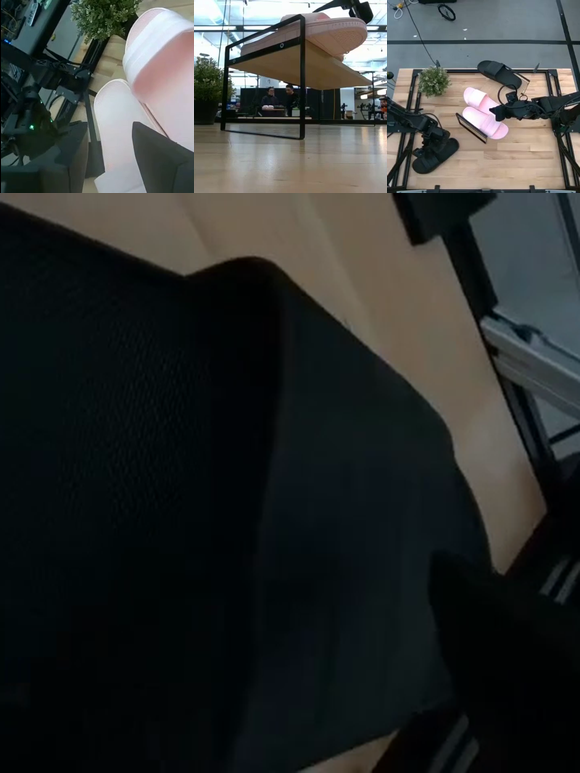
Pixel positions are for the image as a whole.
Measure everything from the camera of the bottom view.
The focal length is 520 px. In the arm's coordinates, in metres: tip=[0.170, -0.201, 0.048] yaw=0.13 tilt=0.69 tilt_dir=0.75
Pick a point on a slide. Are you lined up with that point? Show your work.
Slide: pixel (95, 469)
Going straight down, the gripper lands at: (252, 563)
Error right in the picture ~ -0.040 m
Error up in the picture ~ 0.023 m
Picture right, in the arm's axes = (cos(yaw), sin(yaw)) = (cos(0.13), sin(0.13)) = (0.992, 0.130)
Picture up, in the arm's axes = (-sin(yaw), cos(yaw)) = (-0.130, 0.992)
Move = error right * picture right + error up * picture up = -0.040 * (0.992, 0.130) + 0.023 * (-0.130, 0.992) = (-0.043, 0.018) m
Target = tip + move = (0.170, -0.201) + (-0.043, 0.018) = (0.127, -0.183) m
Distance to move = sqrt((-0.043)**2 + 0.018**2) = 0.047 m
Lined up (within 0.02 m)? 0.047 >= 0.02, so no
